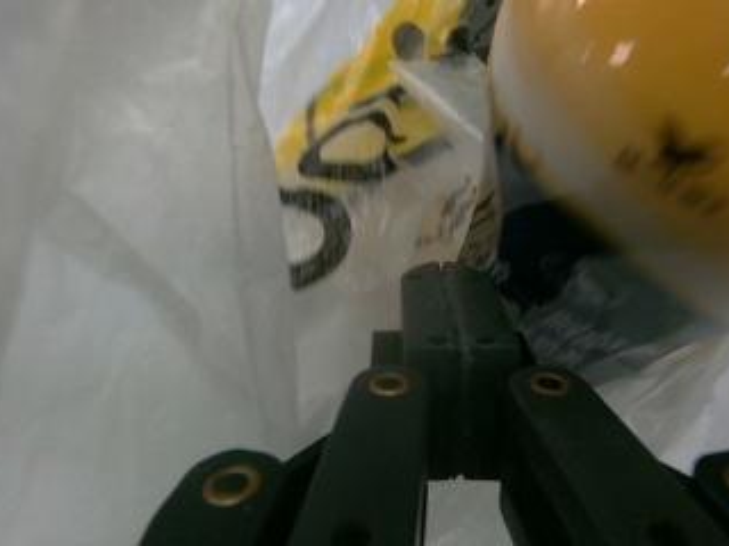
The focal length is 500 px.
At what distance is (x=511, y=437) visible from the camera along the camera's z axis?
0.230ft

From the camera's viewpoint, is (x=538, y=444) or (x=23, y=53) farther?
(x=23, y=53)

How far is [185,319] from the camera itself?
0.20m

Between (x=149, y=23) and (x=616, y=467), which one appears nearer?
(x=616, y=467)

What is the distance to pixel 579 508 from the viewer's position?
50 millimetres

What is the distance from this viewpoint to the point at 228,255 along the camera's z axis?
19.7cm

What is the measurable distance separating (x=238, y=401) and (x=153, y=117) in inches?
5.19

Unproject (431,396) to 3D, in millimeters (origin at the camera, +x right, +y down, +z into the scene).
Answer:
(11, 20, 78)

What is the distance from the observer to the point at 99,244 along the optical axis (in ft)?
0.69

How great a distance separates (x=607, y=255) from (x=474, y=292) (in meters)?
0.03

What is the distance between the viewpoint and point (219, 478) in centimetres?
5.9

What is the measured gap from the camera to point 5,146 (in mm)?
218

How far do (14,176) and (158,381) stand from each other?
0.11 metres

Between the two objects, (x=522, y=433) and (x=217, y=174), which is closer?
(x=522, y=433)

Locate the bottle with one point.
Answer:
(695,126)

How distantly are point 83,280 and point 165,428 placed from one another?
0.07 meters

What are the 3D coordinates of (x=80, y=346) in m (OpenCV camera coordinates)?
(-0.113, 0.030, 0.205)

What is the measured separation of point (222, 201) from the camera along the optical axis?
206 mm
